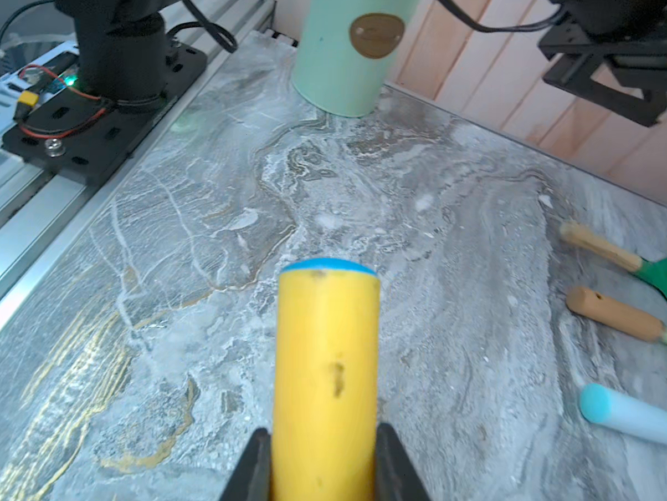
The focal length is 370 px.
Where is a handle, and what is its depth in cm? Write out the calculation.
Pixel: (576, 234)
Edge pixels: (560, 226), (641, 266)
Apparent size = √((641 − 560)² + (266 − 226)²) = 90 px
True size ≈ 9.2 cm
Distance = focal length × true size ÷ apparent size = 370 × 9.2 ÷ 90 = 37.8 cm
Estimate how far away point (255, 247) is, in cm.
27.4
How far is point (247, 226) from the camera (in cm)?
28.3
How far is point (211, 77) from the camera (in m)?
0.38
